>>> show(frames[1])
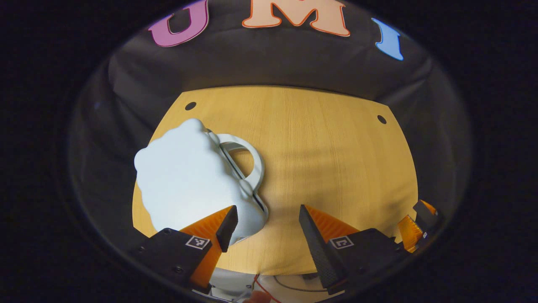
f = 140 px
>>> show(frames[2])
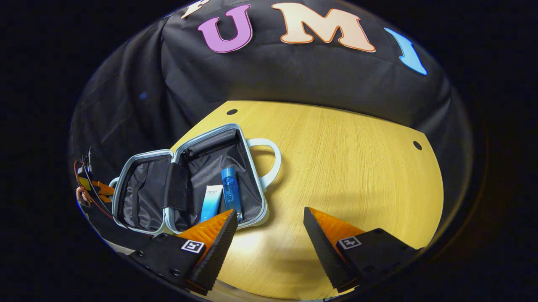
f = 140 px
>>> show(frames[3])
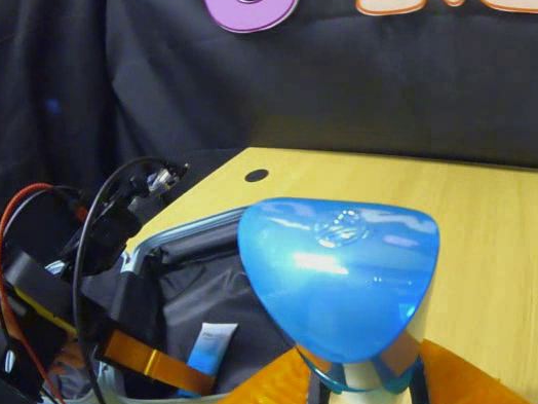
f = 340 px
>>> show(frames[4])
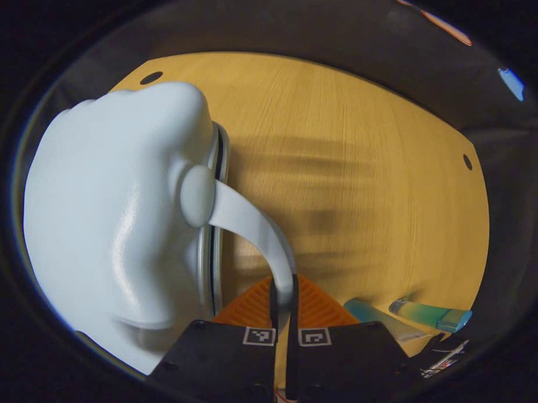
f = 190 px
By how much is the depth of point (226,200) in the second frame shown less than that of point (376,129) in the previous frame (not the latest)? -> 384 mm
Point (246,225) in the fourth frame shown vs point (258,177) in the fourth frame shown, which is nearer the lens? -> point (246,225) in the fourth frame shown
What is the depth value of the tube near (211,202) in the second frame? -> 266 mm
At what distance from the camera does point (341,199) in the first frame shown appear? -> 312 mm
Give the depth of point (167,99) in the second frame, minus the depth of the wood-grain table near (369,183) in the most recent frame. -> 470 mm
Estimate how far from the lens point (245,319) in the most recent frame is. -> 82 mm
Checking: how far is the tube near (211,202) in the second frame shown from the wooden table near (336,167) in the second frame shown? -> 327 mm
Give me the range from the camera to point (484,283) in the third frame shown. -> 329 mm
